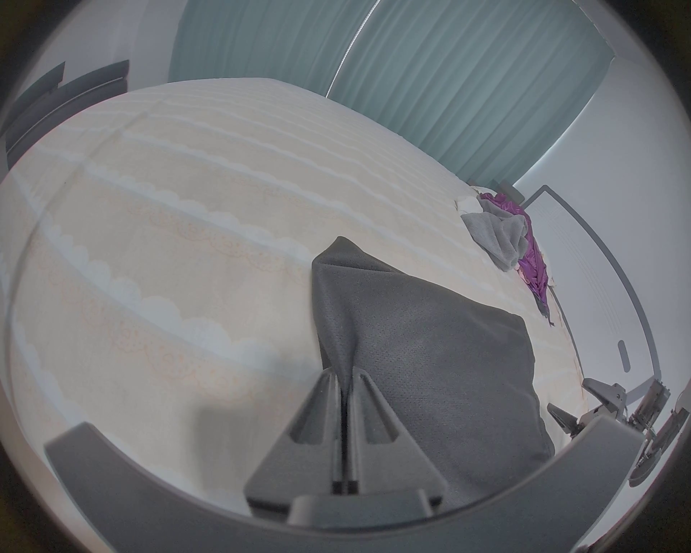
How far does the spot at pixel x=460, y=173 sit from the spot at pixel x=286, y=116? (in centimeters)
roughly 161.7 centimetres
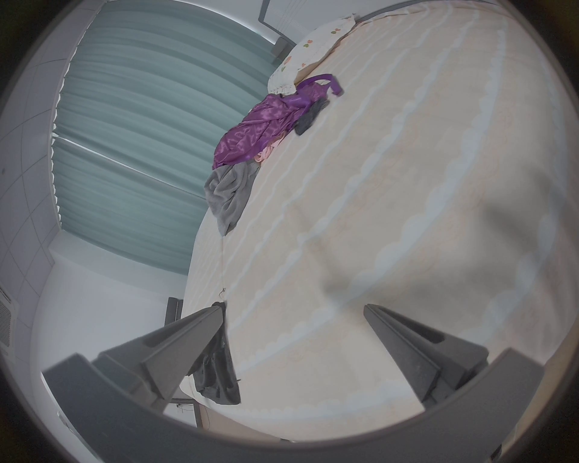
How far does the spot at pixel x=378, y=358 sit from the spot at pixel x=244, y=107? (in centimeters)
roughly 171.8 centimetres
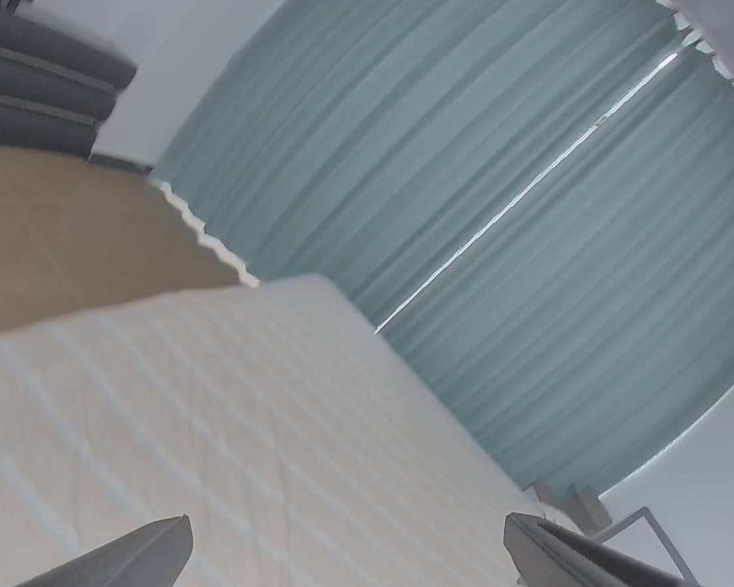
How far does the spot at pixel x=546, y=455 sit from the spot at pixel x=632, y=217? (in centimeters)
roughly 135.0 centimetres
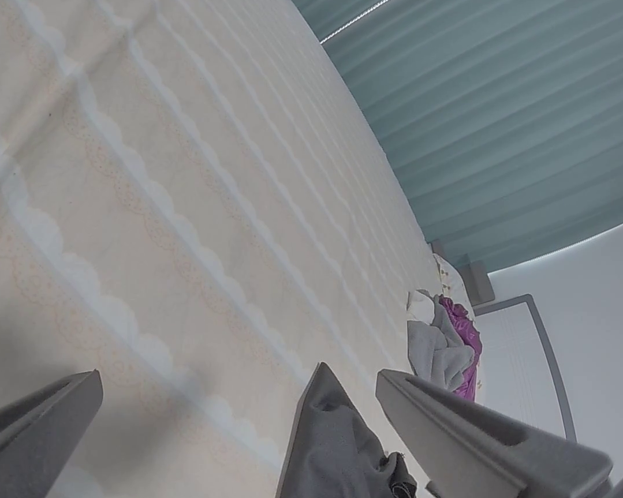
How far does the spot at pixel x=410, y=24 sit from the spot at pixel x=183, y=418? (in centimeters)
roughly 166.7 centimetres
